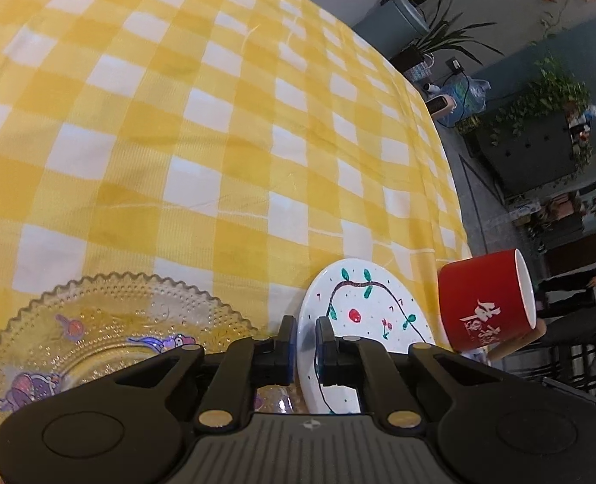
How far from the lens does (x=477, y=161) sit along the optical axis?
2.422 m

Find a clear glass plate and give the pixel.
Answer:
(107,327)

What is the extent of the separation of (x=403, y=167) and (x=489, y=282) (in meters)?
0.145

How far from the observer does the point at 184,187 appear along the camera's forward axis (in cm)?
15.9

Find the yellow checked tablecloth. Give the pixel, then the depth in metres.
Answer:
[180, 133], 0.166 metres

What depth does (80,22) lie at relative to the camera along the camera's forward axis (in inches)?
5.22

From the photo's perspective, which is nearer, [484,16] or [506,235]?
[484,16]

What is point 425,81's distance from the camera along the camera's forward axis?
195.8 centimetres

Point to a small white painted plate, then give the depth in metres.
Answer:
[365, 305], 0.205 metres

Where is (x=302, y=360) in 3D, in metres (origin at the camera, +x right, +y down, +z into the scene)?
(0.002, 0.060, 0.155)

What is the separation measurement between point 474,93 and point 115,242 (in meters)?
2.314

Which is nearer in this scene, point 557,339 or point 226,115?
point 226,115

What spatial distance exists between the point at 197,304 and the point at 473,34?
87.99 inches

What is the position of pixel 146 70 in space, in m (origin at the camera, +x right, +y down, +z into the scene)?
(-0.093, -0.104, 0.160)

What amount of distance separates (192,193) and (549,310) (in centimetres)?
296.7

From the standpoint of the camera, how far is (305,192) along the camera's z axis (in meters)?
0.220

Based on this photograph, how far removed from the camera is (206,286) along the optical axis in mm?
150

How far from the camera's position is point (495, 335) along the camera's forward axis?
0.824 feet

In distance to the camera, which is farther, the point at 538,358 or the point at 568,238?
the point at 568,238

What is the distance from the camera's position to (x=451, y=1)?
4.310 ft
